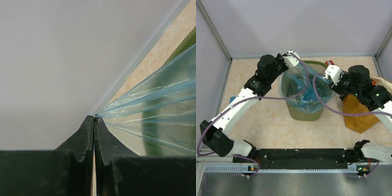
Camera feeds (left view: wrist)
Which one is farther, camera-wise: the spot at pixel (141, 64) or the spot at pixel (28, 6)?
spot at pixel (141, 64)
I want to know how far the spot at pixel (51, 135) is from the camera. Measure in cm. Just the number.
65.4
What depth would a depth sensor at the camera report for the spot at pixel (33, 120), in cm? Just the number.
58.3
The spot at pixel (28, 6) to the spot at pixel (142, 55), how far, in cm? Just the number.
36.3
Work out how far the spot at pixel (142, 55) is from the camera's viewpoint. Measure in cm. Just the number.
59.4
